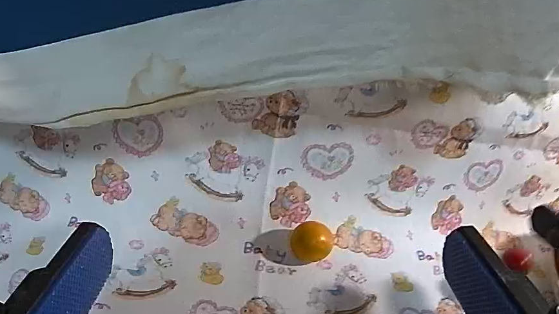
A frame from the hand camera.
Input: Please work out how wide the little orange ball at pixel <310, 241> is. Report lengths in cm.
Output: 3.0
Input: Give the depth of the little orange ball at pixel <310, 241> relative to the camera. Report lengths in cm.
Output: 25.3
